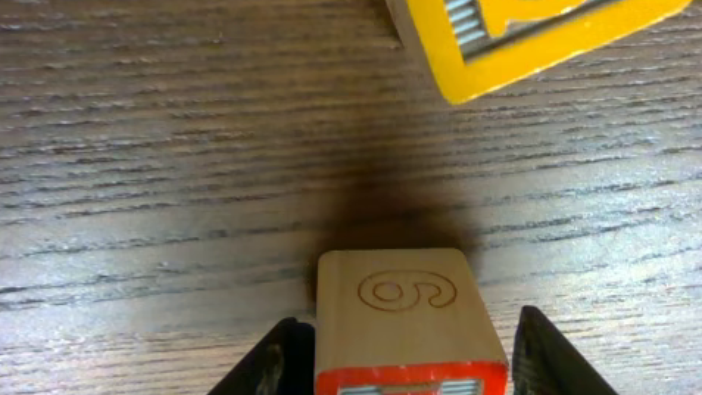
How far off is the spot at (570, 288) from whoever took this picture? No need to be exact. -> 107 mm.
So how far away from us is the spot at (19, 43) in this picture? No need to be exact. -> 78 mm.
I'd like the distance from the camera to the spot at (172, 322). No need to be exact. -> 106 mm.
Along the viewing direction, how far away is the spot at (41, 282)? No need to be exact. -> 100 mm.
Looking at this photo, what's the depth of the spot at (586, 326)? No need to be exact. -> 113 mm.
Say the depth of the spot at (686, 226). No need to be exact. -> 100 mm.
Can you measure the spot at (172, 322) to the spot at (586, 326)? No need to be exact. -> 95 mm.
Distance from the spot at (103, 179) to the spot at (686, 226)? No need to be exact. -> 120 mm.
